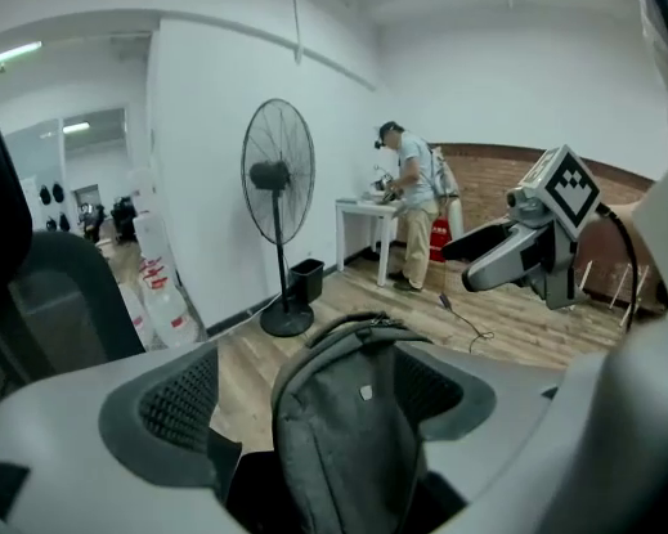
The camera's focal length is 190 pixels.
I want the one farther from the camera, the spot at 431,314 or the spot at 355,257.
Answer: the spot at 355,257
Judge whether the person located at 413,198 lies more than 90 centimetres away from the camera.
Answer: yes
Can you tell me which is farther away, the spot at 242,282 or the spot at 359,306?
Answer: the spot at 359,306
